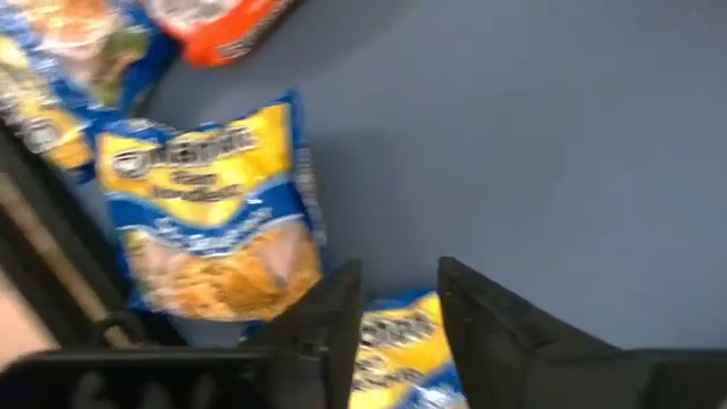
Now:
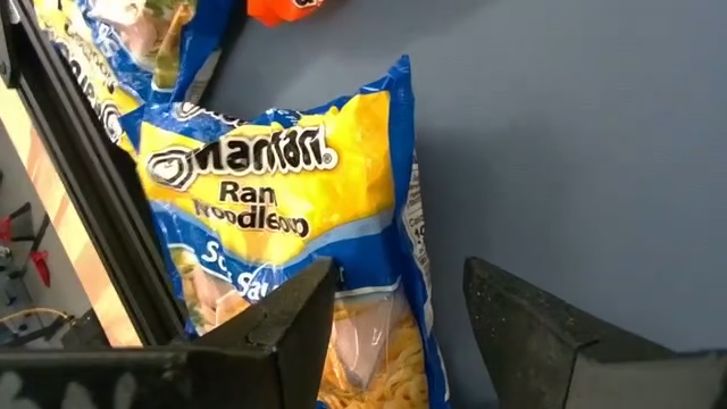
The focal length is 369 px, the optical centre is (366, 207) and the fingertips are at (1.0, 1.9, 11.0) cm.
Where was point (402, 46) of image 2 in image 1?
[291, 81]
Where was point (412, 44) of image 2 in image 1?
[299, 81]
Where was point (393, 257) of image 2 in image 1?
[296, 197]
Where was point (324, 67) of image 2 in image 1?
[237, 95]
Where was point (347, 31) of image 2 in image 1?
[253, 73]
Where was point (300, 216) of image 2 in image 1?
[234, 182]
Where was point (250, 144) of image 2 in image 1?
[194, 144]
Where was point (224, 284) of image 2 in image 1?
[173, 250]
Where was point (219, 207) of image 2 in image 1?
[173, 188]
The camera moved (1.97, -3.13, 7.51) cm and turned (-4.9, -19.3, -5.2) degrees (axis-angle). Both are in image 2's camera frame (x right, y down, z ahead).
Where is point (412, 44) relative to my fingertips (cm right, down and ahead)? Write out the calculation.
In image 1: (299, 81)
Lens distortion: small, but there's too little parallax to triangulate reliably
Estimated depth: about 11.2 cm
Right of the camera = (x - centre x) * depth / focal length = (412 - 366) * 11.2 / 369 = 1.4 cm
Down from the camera = (y - centre y) * depth / focal length = (44 - 207) * 11.2 / 369 = -4.9 cm
Offset = (right, down, depth) - fingertips = (1.4, -4.9, 11.2) - (1.0, 1.9, 11.0) = (0.4, -6.8, 0.2) cm
Between the fingers? no
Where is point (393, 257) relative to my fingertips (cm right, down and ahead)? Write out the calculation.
In image 1: (296, 197)
Lens distortion: small
With the camera's turn undone = (296, 197) rotated by (4.9, 19.3, 5.2) degrees = (424, 165)
Parallax in y = 165 - 257 = -92 px
Pixels from centre = 165 - 207 = -42 px
Depth = (focal length * move down - pixels from centre * move ahead) / parallax = (369 * (-3.13) - (-42) * 7.51) / (-92) = (-1154.97 - (-315.42)) / (-92) = -839.55 / (-92) = 9.1 cm
Right of the camera = (x - centre x) * depth / focal length = (393 - 366) * 9.1 / 369 = 0.7 cm
Down from the camera = (y - centre y) * depth / focal length = (257 - 207) * 9.1 / 369 = 1.2 cm
Offset = (right, down, depth) - fingertips = (0.7, 1.2, 9.1) - (1.0, 1.9, 11.0) = (-0.3, -0.7, -1.9) cm
Between the fingers? maybe
